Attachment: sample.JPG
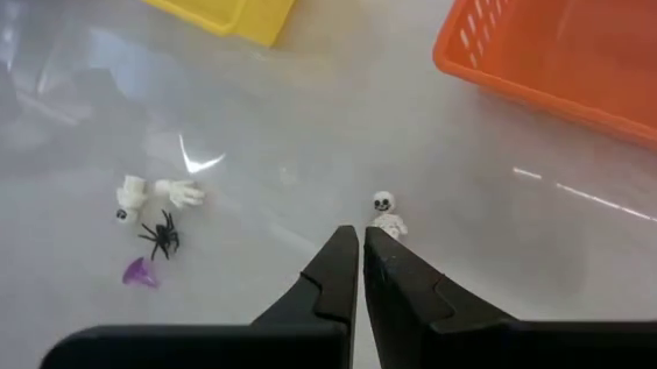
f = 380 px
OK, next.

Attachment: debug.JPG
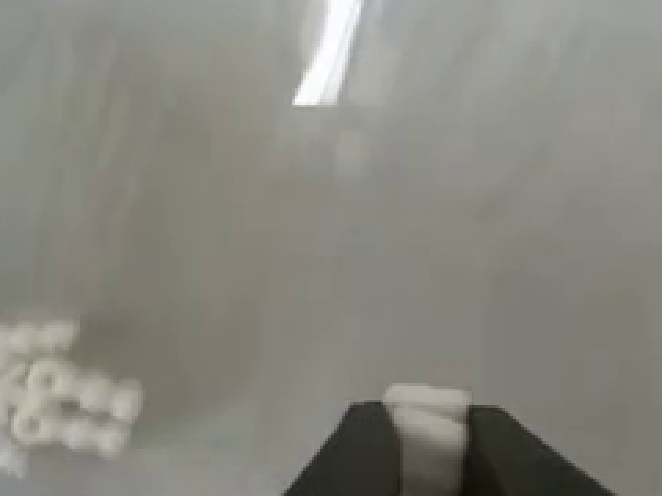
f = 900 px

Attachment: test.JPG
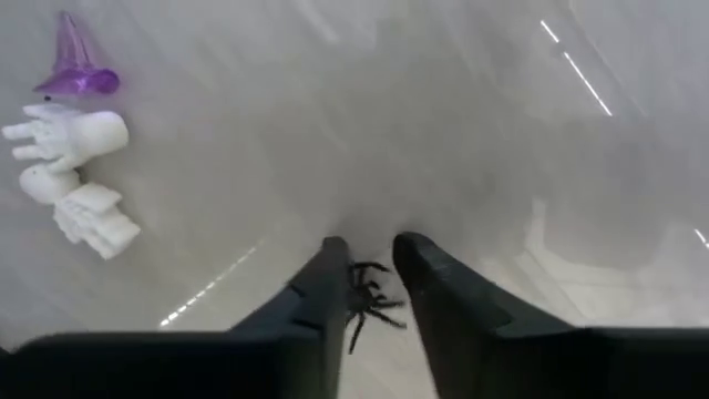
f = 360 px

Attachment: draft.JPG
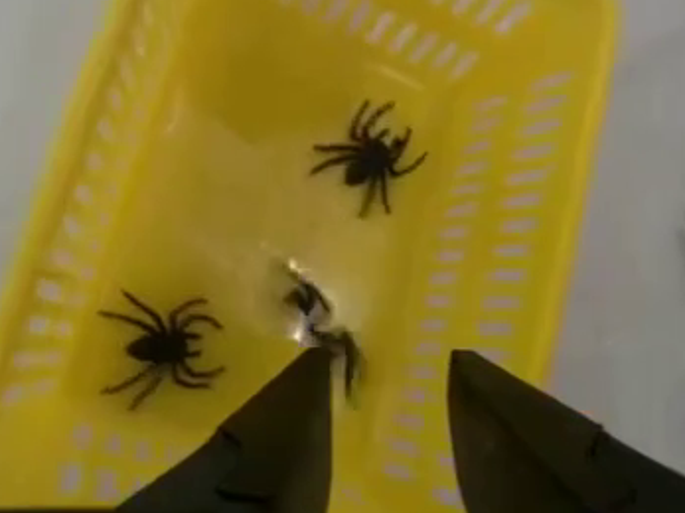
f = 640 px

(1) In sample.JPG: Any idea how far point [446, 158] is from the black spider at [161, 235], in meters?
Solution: 0.199 m
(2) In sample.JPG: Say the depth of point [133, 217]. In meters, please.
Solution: 0.275 m
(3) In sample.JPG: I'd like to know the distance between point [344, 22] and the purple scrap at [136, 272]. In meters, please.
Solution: 0.224 m
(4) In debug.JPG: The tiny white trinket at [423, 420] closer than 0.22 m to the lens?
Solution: yes
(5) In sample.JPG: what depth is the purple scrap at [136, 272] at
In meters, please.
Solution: 0.276 m
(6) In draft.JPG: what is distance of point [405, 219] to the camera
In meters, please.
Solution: 0.194 m
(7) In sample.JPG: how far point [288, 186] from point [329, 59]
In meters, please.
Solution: 0.081 m
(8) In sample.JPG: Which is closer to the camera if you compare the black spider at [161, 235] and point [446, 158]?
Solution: point [446, 158]
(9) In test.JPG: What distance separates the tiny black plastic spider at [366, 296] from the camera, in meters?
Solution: 0.109 m
